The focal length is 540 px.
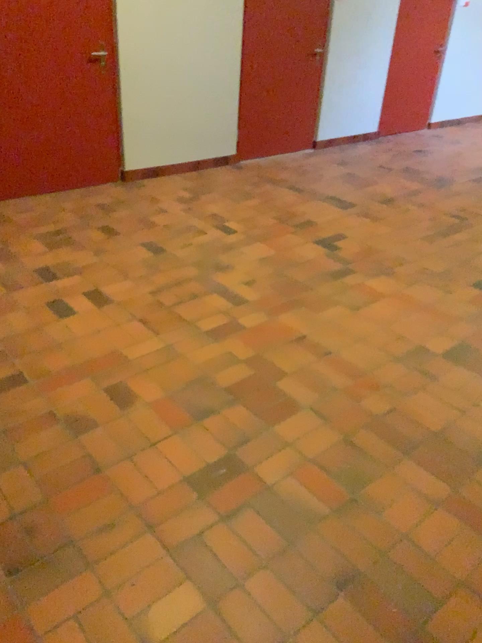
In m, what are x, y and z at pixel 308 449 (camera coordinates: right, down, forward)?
(0.26, 0.50, 2.01)

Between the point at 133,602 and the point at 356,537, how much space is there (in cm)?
70

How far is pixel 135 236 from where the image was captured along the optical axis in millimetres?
3672

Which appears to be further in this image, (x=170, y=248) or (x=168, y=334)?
(x=170, y=248)

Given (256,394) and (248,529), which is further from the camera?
(256,394)

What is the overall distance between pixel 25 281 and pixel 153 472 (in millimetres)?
1645

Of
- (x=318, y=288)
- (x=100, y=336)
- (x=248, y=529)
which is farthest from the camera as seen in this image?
(x=318, y=288)

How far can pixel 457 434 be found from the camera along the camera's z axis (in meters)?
2.12

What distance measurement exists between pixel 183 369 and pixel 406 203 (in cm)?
304

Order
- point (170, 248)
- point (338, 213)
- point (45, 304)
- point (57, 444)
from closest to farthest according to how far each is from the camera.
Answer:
point (57, 444)
point (45, 304)
point (170, 248)
point (338, 213)

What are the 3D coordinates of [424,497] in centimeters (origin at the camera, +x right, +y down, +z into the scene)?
(63, 63, 184)

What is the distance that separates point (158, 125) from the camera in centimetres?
468

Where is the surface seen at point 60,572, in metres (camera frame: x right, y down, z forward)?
(-0.51, 0.73, 1.52)

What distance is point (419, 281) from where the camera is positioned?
3316mm

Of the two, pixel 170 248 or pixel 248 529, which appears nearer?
pixel 248 529

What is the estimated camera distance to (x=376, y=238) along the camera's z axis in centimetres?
391

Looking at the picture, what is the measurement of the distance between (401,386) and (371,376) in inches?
5.4

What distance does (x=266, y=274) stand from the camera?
329 cm

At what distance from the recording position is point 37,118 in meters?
4.02

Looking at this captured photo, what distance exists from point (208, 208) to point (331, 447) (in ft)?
8.75

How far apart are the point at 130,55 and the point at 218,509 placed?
375 cm

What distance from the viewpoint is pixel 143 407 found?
85.2 inches

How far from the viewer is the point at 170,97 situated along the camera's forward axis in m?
4.64
